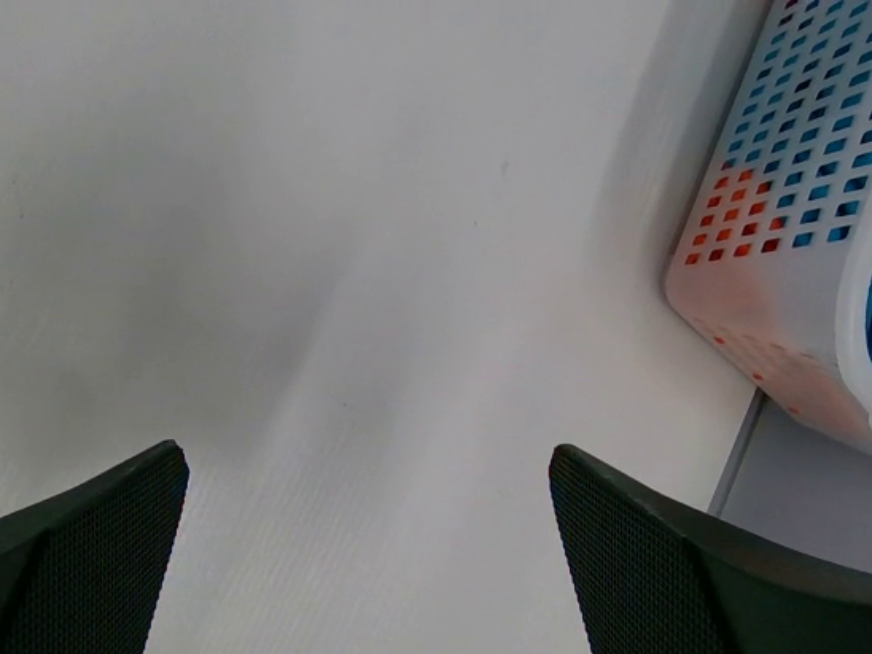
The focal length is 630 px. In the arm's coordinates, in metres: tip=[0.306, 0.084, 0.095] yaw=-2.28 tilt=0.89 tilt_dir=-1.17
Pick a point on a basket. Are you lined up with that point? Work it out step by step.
Basket: at (770, 274)
Going straight down, the gripper lands at: (254, 410)
Offset right in the image ≈ 0.194 m
Offset up in the image ≈ 0.052 m
Image right, in the arm's axes = (cos(yaw), sin(yaw)) = (cos(-2.28), sin(-2.28)) = (-0.651, -0.759)
Image up, in the arm's axes = (-sin(yaw), cos(yaw)) = (0.759, -0.651)
Move = offset right × image right + offset up × image up = 0.194 × (-0.651, -0.759) + 0.052 × (0.759, -0.651) = (-0.087, -0.181) m
Goal = tip + move = (0.306, 0.084) + (-0.087, -0.181) = (0.219, -0.097) m
Length of the move = √((-0.087)² + (-0.181)²) = 0.201 m
Lined up (within 0.02 m)? 0.201 ≥ 0.02, so no
